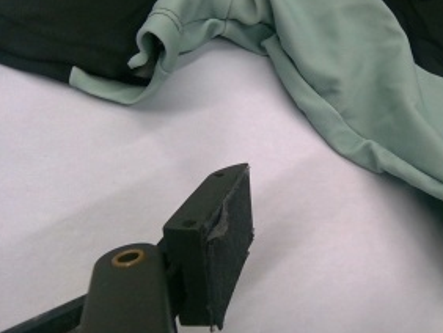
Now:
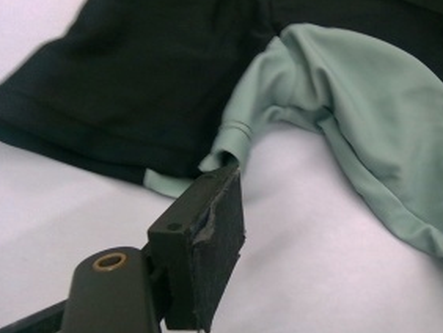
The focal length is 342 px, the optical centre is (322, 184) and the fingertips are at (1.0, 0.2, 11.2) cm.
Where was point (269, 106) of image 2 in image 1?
[208, 18]
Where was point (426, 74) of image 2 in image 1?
out of view
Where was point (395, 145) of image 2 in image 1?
[335, 59]
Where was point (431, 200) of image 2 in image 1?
[372, 118]
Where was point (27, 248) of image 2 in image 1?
out of view
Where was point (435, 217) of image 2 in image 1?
[377, 134]
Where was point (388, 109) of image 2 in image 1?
[329, 23]
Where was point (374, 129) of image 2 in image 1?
[314, 42]
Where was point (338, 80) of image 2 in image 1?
out of view
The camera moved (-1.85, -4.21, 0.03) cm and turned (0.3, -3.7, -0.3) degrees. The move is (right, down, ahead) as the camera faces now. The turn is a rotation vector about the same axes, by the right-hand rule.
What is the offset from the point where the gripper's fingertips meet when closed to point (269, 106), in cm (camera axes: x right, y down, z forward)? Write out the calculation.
Match in image 1: (208, 18)
Lens distortion: small
Corrected for the turn = (208, 18) rotated by (-0.3, 3.7, 0.3) degrees = (233, 23)
Disparity in y = 23 - 106 = -83 px
Pixels from centre = 23 - 184 = -161 px
Depth = (focal length * move down - pixels from centre * move ahead) / disparity = (342 * (-4.21) - (-161) * 0.03) / (-83) = (-1439.82 - (-4.83)) / (-83) = -1434.99 / (-83) = 17.3 cm
Right of the camera = (x - centre x) * depth / focal length = (269 - 322) * 17.3 / 342 = -2.7 cm
Down from the camera = (y - centre y) * depth / focal length = (106 - 184) * 17.3 / 342 = -3.9 cm
Offset = (right, down, depth) - fingertips = (-2.7, -3.9, 17.3) - (1.0, 0.2, 11.2) = (-3.7, -4.1, 6.1) cm
Would closing now pinch that exact spot? no
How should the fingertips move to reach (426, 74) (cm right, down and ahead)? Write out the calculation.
Match in image 1: out of view, so can't triangulate
Depth: about 17.6 cm
Right of the camera = (x - centre x) * depth / focal length = (426 - 322) * 17.6 / 342 = 5.4 cm
Down from the camera = (y - centre y) * depth / focal length = (74 - 184) * 17.6 / 342 = -5.7 cm
Offset = (right, down, depth) - fingertips = (5.4, -5.7, 17.6) - (1.0, 0.2, 11.2) = (4.4, -5.9, 6.4) cm
Would closing now pinch that exact spot? no
